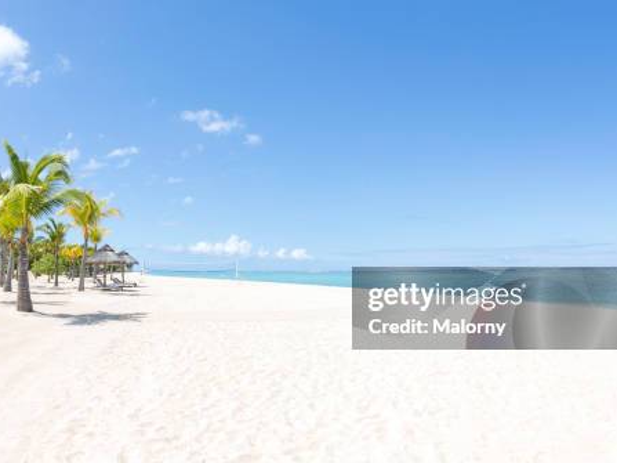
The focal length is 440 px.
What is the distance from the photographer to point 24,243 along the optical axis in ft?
44.7

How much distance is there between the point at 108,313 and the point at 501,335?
12031 millimetres

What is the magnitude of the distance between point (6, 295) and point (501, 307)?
2092 cm

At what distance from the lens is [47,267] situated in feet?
113

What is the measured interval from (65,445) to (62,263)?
4514 cm

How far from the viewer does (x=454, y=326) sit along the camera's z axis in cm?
1346

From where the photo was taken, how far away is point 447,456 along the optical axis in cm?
452

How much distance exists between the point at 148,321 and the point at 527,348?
1003 centimetres

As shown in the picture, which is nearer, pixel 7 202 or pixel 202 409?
pixel 202 409

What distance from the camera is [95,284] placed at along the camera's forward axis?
2941 centimetres

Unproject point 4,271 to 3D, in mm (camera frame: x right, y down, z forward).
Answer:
(-18981, 2506, 26207)

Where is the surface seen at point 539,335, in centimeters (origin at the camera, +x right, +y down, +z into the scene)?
(530, 240, 1063)

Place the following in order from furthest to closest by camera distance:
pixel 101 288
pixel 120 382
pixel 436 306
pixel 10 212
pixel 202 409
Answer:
1. pixel 101 288
2. pixel 436 306
3. pixel 10 212
4. pixel 120 382
5. pixel 202 409

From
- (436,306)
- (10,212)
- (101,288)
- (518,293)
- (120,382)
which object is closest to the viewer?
(120,382)

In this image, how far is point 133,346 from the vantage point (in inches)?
357

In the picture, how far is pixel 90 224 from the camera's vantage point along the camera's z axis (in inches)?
1032

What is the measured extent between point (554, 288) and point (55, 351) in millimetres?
11824

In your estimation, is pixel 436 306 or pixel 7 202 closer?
pixel 7 202

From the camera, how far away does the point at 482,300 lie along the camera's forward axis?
38.4 ft

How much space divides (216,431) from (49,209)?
478 inches

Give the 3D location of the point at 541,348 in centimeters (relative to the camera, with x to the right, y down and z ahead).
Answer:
(520, 263, 1031)

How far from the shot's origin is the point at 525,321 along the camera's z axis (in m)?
10.8

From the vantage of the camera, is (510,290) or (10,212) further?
(10,212)
